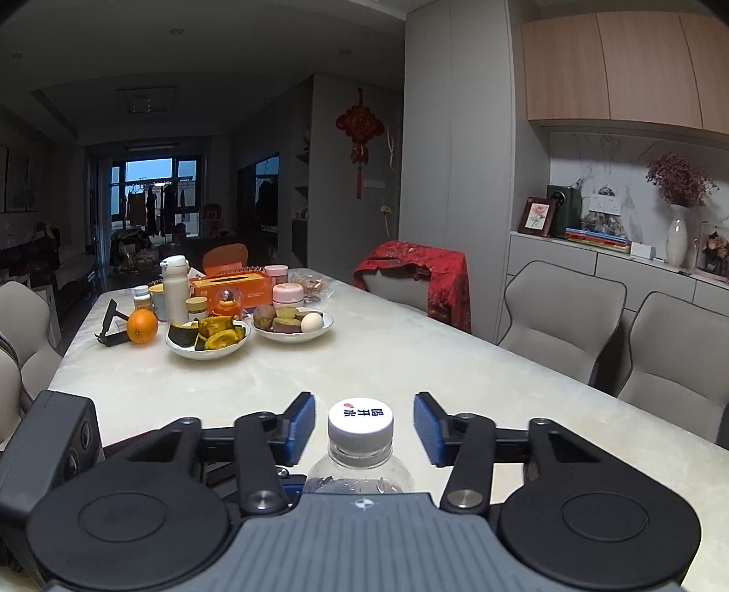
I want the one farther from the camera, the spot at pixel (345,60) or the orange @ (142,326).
The spot at pixel (345,60)
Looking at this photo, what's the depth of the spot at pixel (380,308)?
97.4 cm
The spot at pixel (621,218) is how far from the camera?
127.0 cm
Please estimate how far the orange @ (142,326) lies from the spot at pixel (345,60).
291.7 cm
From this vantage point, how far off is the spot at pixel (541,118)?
130.0 cm
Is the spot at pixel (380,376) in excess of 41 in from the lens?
No
